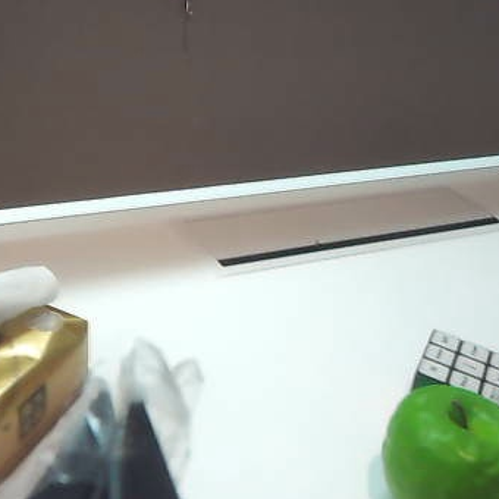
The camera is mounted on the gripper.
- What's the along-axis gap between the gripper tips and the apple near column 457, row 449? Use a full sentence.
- Counting only the direction the gripper points, the apple near column 457, row 449 is ahead of the jaw tips by 17.0 centimetres.
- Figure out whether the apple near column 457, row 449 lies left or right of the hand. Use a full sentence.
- From the hand's current position, the apple near column 457, row 449 is to the right.
